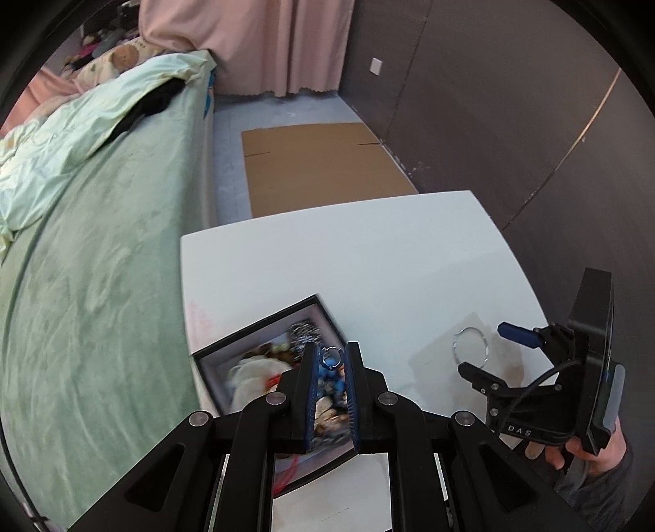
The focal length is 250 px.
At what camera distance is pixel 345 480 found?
0.171m

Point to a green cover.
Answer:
[90, 229]

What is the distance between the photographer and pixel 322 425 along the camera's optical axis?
0.172m

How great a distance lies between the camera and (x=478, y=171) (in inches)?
25.85

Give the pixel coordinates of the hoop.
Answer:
(471,346)

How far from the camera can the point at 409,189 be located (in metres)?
0.990

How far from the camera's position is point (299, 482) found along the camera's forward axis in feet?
0.417

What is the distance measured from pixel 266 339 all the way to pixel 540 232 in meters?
0.726

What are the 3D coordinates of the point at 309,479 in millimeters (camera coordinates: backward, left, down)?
(-128, 13, 127)

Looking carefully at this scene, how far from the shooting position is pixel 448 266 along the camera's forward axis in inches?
11.24

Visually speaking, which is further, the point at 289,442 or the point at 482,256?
the point at 482,256

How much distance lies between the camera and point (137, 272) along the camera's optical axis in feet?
0.756

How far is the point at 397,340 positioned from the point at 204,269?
211 mm

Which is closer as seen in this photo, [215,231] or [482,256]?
[215,231]

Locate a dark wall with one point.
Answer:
(512,102)

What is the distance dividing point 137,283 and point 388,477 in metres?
0.327

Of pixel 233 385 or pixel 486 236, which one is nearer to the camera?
pixel 233 385

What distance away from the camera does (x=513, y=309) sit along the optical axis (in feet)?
0.884

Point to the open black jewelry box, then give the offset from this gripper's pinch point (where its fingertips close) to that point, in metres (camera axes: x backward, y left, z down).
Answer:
(262, 327), offset (-0.046, 0.048, -0.003)

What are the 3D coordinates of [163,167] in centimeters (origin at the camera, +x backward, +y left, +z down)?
(-31.7, 27.3, -19.3)

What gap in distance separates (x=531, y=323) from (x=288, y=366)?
0.320 m

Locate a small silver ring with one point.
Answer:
(330, 357)
